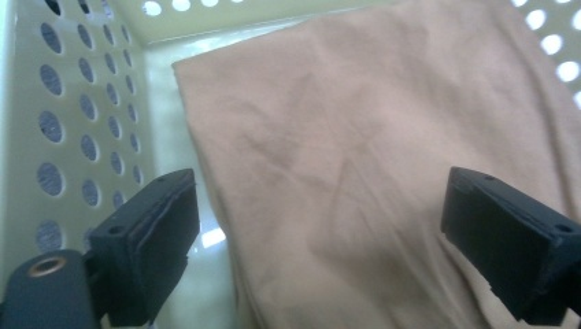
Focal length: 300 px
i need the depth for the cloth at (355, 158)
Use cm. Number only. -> 13
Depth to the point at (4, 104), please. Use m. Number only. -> 0.07
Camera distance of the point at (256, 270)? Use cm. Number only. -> 11
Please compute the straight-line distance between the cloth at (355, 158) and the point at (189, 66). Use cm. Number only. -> 8
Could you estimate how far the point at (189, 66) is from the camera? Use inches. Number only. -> 5
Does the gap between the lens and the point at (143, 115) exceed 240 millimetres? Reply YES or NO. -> NO
